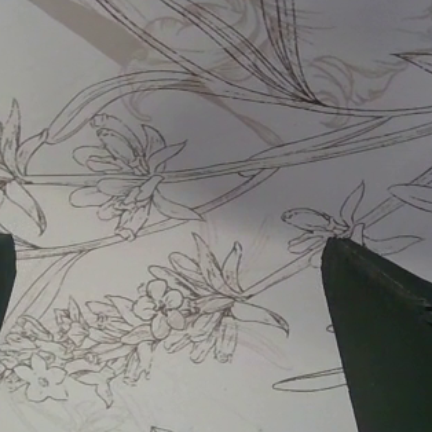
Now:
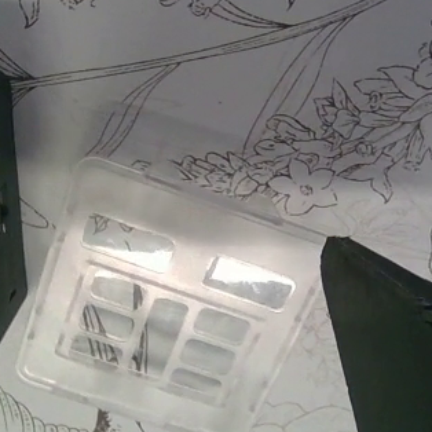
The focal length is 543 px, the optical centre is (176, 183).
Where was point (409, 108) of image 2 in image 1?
[128, 332]
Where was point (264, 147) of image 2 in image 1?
[13, 339]
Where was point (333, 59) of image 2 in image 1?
[71, 281]
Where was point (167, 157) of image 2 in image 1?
out of view
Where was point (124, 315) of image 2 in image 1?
out of view
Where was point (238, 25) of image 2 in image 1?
hidden
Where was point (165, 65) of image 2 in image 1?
out of view
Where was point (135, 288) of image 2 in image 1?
out of view
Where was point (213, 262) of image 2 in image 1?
out of view
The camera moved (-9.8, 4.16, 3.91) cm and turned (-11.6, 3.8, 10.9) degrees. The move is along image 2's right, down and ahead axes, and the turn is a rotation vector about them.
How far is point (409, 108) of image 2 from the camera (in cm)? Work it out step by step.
Match in image 1: (128, 332)
Lens distortion: small
With the camera's turn undone = (128, 332) rotated by (11.6, -3.8, -10.9) degrees = (112, 229)
Parallax in x = 112 - 409 = -297 px
Pixels from centre = 112 - 176 = -64 px
Depth = (focal length * move right - pixels from centre * move ahead) / parallax = (543 * (-9.8) - (-64) * 3.91) / (-297) = (-5321.4 - (-250.24)) / (-297) = -5071.16 / (-297) = 17.1 cm
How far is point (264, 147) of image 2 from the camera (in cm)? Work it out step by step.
Match in image 1: (13, 339)
Lens distortion: small
With the camera's turn undone = (13, 339) rotated by (11.6, -3.8, -10.9) degrees = (3, 258)
Parallax in x = 3 - 264 = -261 px
Pixels from centre = 3 - 176 = -173 px
Depth = (focal length * move right - pixels from centre * move ahead) / parallax = (543 * (-9.8) - (-173) * 3.91) / (-261) = (-5321.4 - (-676.43)) / (-261) = -4644.97 / (-261) = 17.8 cm
